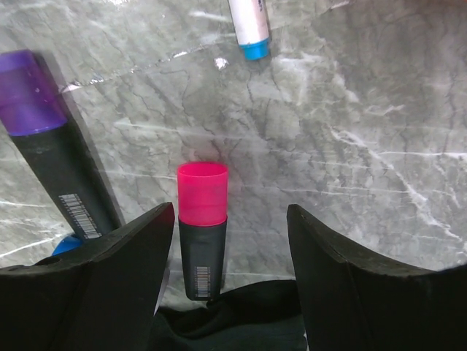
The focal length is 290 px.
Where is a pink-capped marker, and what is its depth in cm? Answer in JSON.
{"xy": [201, 227], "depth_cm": 14.6}
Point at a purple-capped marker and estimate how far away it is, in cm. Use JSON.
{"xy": [51, 146], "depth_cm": 13.1}
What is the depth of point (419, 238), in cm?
19.1
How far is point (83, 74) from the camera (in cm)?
13.0
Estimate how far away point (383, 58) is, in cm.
13.1
